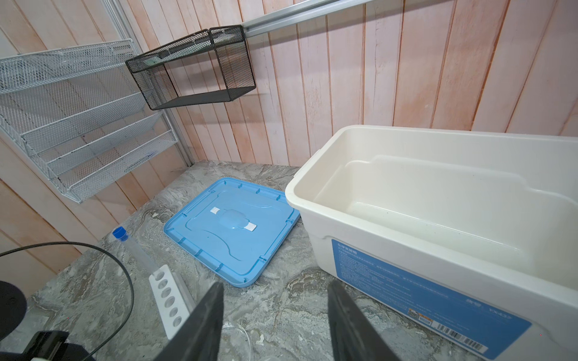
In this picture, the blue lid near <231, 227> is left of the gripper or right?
left
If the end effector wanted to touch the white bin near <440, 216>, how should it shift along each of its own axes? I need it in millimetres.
307 millimetres to the right, 138 millimetres down, 233 millimetres forward
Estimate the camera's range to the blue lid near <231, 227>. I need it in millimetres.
approximately 500 millimetres
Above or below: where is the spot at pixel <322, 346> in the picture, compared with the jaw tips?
below
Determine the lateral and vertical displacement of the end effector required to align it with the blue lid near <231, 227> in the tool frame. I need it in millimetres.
102 millimetres to the left, 243 millimetres down
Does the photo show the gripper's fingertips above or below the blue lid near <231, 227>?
below
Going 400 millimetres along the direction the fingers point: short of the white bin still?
no
